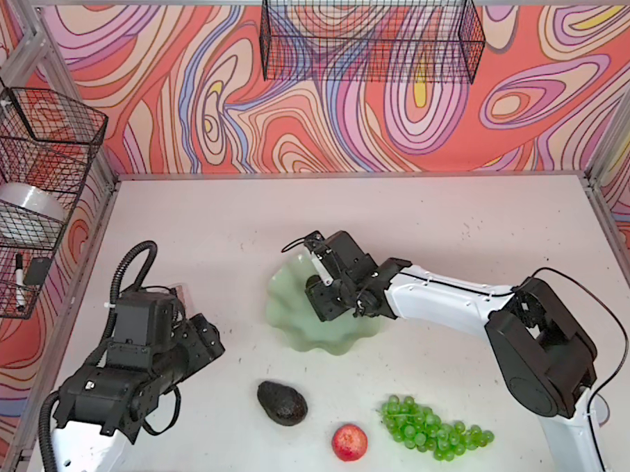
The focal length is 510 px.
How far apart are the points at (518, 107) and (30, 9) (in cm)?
99.4
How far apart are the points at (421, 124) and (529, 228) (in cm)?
33.9
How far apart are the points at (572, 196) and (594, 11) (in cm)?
42.6
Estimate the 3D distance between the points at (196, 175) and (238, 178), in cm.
10.4
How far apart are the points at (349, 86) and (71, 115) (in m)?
0.55
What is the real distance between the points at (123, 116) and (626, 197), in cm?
116.0
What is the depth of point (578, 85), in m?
1.10
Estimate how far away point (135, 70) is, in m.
1.05
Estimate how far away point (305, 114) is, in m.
1.16
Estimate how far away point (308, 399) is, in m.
0.88
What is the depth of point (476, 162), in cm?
126.9
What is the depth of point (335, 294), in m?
0.85
